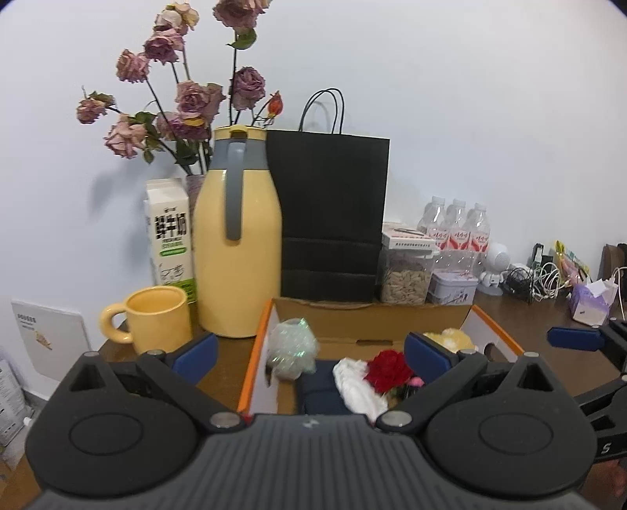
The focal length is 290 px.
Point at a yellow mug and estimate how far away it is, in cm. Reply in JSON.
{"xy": [162, 317], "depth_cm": 33.8}
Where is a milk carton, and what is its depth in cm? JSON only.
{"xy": [168, 222], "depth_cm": 46.1}
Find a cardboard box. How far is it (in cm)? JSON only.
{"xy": [349, 330], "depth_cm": 43.5}
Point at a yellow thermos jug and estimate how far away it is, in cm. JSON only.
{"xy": [238, 222], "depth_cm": 35.9}
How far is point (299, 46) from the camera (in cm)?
52.5
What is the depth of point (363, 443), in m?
0.051
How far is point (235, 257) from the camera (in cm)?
39.3
